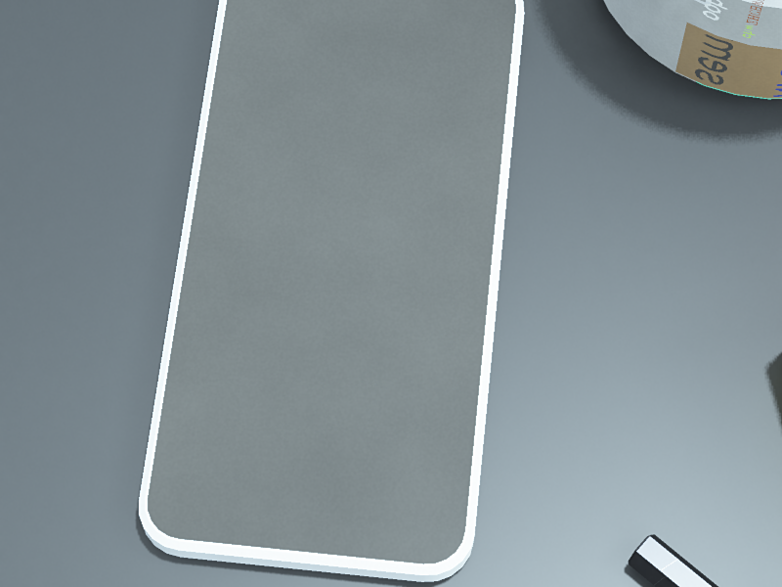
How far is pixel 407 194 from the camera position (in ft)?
1.663

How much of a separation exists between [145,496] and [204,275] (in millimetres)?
54

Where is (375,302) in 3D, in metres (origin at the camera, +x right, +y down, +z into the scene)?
(-0.003, 0.002, 0.496)

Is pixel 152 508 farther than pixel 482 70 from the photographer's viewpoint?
No

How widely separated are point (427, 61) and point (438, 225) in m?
0.043

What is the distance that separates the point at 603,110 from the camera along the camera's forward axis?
0.525 meters

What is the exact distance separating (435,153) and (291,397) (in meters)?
0.069

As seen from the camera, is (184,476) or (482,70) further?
(482,70)

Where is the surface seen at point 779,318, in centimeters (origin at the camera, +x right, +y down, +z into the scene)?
(8.9, 0.6, 50.3)

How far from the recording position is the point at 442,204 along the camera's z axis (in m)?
0.506

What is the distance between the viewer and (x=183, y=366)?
0.490 m

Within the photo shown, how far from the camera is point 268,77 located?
1.704ft

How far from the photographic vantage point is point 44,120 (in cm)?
52.4

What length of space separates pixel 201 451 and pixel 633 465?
0.096 m

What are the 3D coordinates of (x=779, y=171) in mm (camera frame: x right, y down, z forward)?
(92, -29, 518)

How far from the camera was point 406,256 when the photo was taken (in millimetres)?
500

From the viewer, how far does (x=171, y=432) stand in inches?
19.02

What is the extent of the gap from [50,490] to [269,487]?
50mm

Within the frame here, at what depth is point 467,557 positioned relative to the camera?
18.78 inches

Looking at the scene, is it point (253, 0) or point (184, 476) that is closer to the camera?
point (184, 476)

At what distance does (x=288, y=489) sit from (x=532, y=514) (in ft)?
0.177
